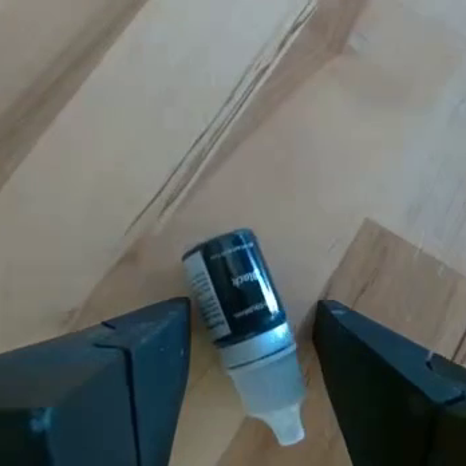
Operator: Longest visible extent of the dark food-coloring bottle? Answer in inches. No need to be exact. Just the number.
Robot: 2
Operator: Distance of the dark food-coloring bottle from the lens? Answer in inches. No need to be exact. Just the number.
Robot: 3
